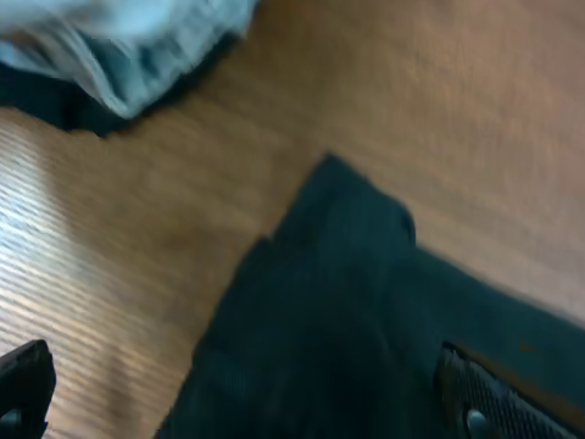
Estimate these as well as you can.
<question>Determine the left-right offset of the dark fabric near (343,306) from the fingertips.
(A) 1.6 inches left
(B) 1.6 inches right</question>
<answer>(B)</answer>
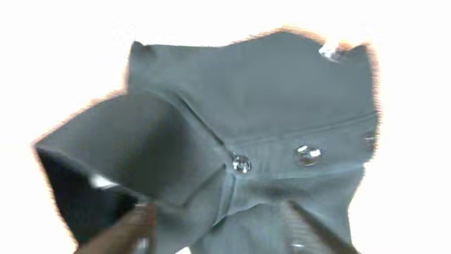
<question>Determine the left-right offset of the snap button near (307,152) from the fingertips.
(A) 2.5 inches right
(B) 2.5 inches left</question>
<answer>(A)</answer>
